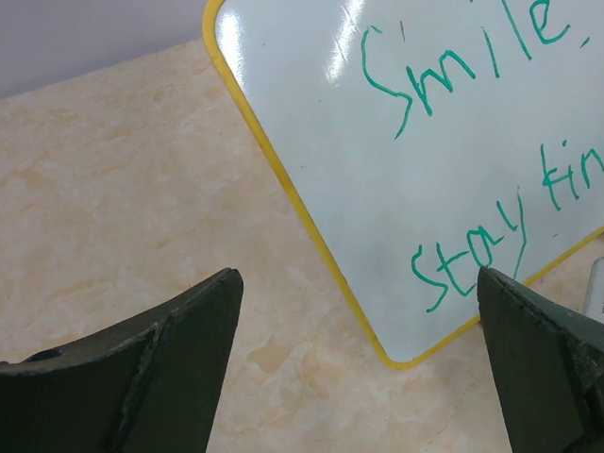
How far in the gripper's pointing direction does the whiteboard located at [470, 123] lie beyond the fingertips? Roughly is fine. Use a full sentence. In the pointing direction, the distance still to close between the jaws and the whiteboard located at [470, 123] is 144 mm.
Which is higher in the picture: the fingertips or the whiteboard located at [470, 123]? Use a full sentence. In the picture, the whiteboard located at [470, 123] appears higher than the fingertips.
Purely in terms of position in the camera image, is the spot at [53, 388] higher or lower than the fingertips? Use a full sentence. In the camera image, the spot at [53, 388] appears lower than the fingertips.
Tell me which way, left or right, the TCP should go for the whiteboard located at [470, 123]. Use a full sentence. In this image, the whiteboard located at [470, 123] sits on the gripper's right.
